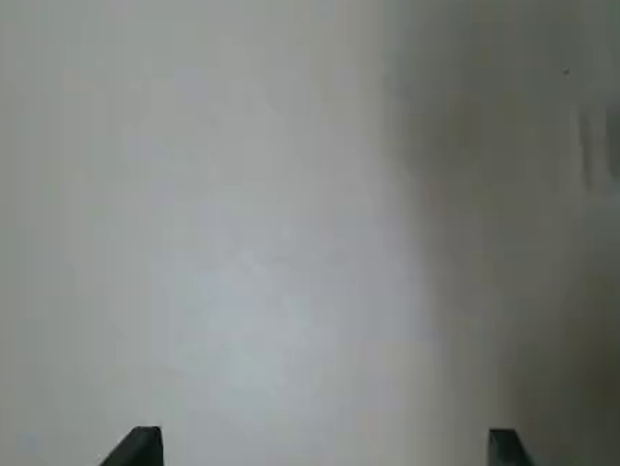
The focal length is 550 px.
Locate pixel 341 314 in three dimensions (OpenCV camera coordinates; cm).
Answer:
(3.6, 9.4, 62.8)

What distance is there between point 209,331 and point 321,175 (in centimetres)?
21.9

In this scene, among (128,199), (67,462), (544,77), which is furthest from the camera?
(67,462)

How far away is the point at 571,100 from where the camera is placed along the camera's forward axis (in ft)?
1.91

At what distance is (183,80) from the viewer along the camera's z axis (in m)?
0.60

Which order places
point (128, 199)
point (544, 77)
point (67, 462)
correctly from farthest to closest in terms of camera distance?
point (67, 462), point (128, 199), point (544, 77)

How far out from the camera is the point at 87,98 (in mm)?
613

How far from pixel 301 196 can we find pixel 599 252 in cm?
34.5

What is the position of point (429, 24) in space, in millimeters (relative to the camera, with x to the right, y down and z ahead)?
(127, -220, 582)

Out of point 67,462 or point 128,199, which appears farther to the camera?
point 67,462

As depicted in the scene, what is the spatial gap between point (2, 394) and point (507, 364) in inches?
23.29

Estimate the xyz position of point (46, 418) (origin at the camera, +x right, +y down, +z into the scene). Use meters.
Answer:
(-0.309, 0.219, 0.663)

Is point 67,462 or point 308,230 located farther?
point 67,462

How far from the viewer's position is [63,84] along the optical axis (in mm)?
613

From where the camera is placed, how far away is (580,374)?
0.62 metres

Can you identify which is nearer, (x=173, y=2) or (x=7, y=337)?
(x=173, y=2)

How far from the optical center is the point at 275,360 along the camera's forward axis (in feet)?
2.10

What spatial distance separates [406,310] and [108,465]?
52.9cm

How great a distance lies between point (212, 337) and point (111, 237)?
15.7 cm

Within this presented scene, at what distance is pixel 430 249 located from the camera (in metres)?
0.61

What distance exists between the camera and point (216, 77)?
60.2cm

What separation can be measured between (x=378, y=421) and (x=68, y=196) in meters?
0.43

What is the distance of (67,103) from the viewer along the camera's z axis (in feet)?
2.02
